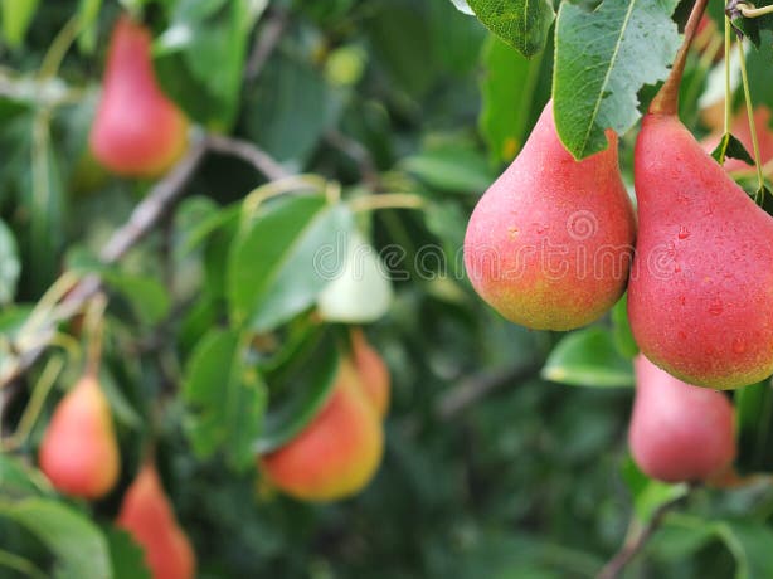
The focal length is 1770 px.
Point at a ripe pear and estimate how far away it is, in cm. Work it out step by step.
Position in the image: (713, 269)
Edge pixels: (650, 113), (756, 380)
Apparent span = sqrt((756 - 650)**2 + (380 - 113)**2) = 287 px
Actual span ~ 9.0 cm
Depth = focal length * actual span / apparent span = 1770 * 9.0 / 287 = 55.5 cm
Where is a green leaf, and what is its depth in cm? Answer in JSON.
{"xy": [611, 48], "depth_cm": 54.9}
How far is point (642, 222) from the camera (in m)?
0.577
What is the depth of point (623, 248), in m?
0.575
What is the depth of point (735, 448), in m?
0.822
